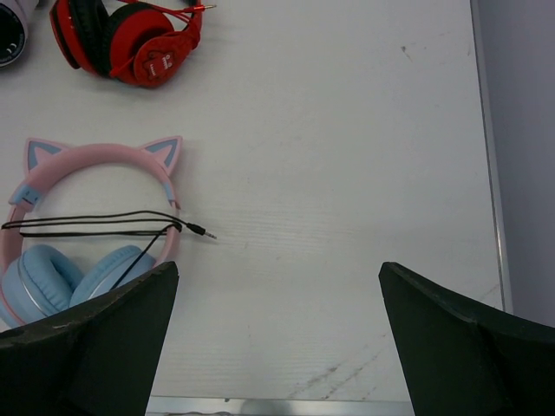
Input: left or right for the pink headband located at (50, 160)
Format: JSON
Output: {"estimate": "left"}
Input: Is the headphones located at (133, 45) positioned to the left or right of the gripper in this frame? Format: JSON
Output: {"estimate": "left"}
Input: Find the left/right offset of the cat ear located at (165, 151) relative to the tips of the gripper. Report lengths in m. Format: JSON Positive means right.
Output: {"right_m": -0.129}
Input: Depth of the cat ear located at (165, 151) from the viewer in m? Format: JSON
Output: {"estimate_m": 0.387}
